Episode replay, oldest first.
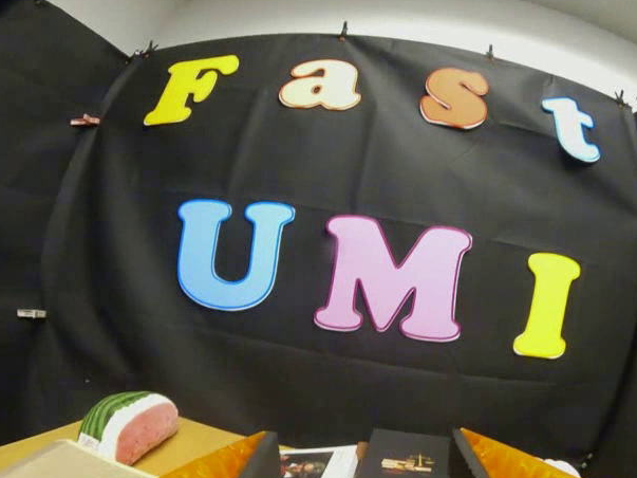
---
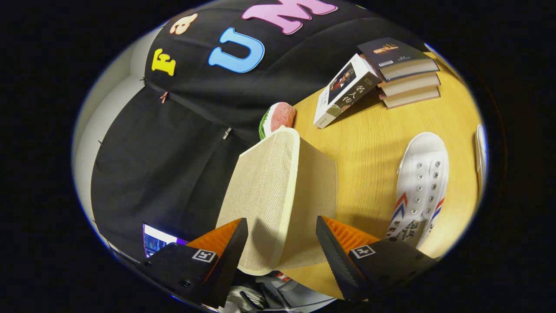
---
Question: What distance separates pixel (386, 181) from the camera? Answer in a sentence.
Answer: I'd estimate 0.206 meters.

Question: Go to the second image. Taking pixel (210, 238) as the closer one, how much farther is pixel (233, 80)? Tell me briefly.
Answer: About 0.592 meters further away.

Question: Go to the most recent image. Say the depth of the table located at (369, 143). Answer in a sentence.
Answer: The depth is 0.273 meters.

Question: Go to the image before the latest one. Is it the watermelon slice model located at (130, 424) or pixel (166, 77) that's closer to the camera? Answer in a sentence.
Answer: The watermelon slice model located at (130, 424) is closer.

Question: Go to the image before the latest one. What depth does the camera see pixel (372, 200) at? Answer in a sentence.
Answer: It's about 0.879 meters away.

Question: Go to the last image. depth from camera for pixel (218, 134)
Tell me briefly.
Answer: Estimated at 1.019 meters.

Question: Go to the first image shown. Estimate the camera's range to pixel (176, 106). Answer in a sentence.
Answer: It's about 1.035 meters away.

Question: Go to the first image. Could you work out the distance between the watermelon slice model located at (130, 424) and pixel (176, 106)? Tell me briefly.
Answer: 1.056 meters

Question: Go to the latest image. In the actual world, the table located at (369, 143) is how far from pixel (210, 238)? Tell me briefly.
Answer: 0.335 meters or so.

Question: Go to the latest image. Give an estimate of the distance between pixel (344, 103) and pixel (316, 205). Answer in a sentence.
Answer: That's roughly 0.284 meters.

